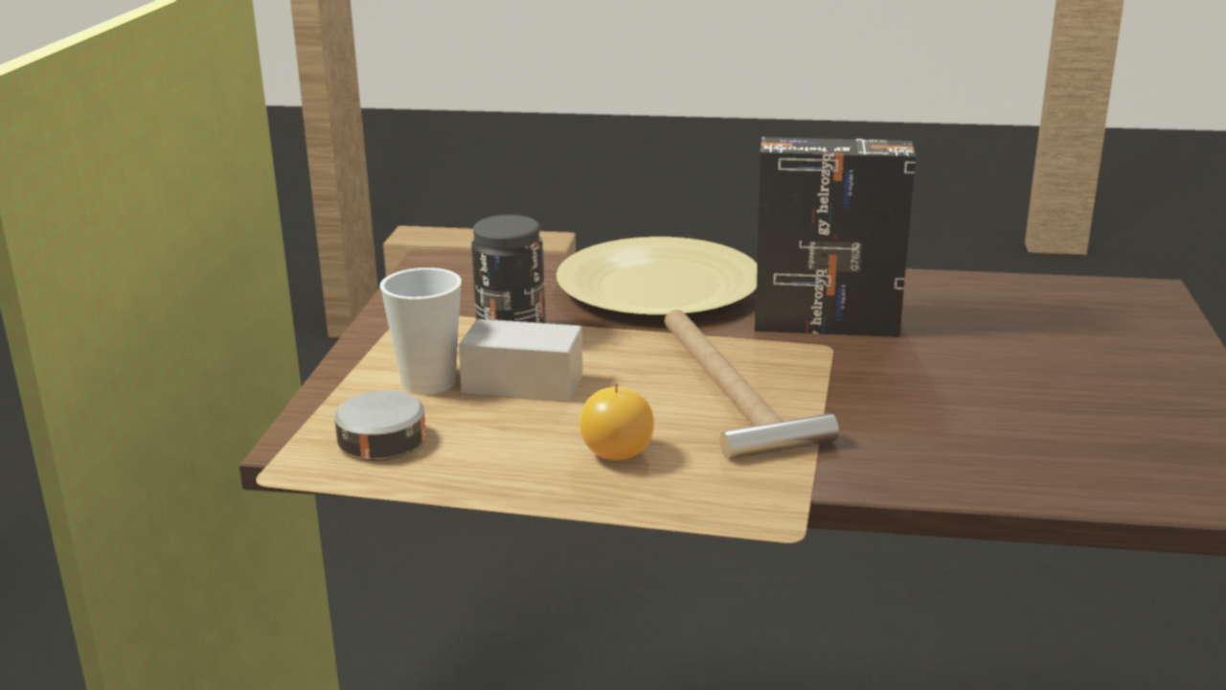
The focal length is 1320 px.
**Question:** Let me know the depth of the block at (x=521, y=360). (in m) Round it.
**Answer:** 1.3 meters

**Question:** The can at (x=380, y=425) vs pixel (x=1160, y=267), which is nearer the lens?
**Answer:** the can at (x=380, y=425)

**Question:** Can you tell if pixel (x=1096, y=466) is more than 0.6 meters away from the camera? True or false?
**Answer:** true

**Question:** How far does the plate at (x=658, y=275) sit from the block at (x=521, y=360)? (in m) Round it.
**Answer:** 0.4 meters

